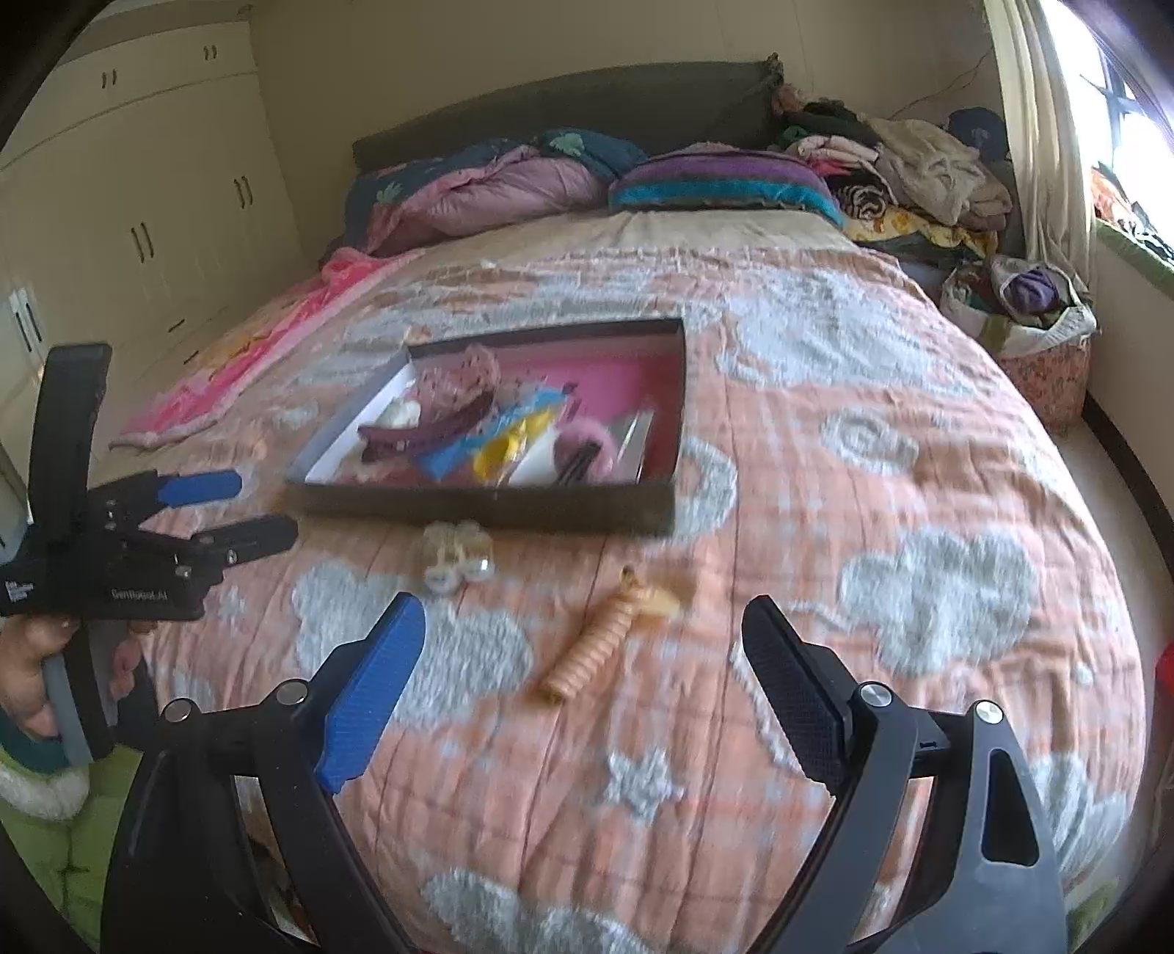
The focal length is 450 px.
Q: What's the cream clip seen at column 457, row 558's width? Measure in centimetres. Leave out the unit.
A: 4.1
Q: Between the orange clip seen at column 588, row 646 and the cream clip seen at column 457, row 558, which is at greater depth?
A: cream clip
